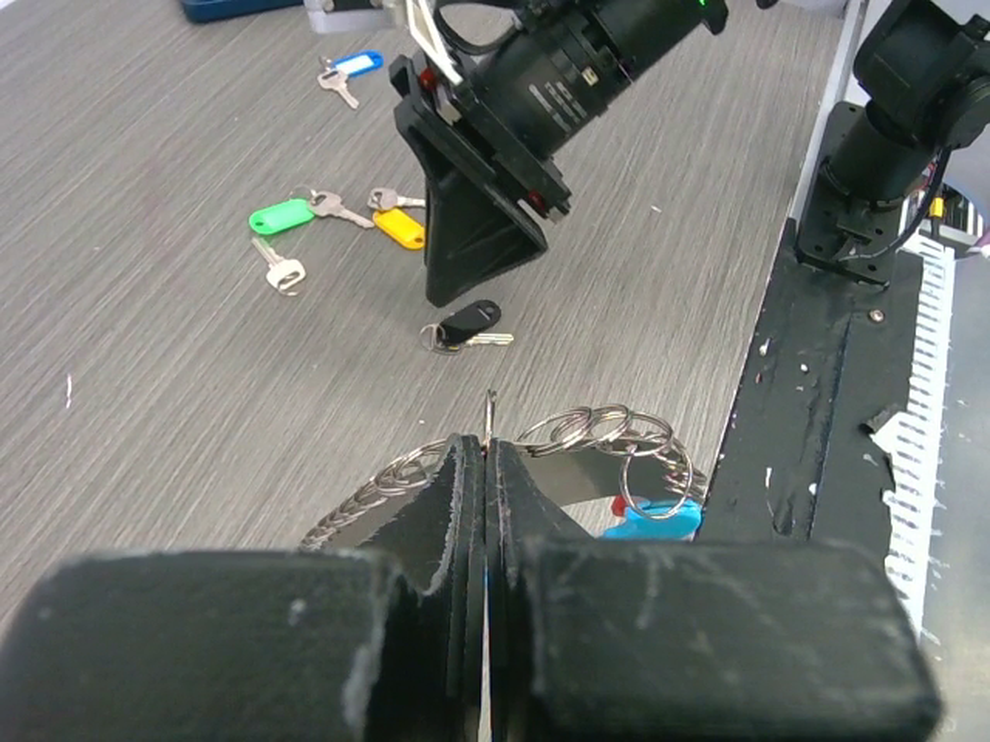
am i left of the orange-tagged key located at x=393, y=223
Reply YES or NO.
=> NO
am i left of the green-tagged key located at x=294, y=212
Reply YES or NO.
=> NO
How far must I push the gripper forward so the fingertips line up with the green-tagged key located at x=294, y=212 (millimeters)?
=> About 287 mm
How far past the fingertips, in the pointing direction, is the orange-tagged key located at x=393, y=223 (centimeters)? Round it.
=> About 28 cm
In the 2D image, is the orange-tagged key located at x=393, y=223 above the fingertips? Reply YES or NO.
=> YES
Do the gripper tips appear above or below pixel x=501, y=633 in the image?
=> Above
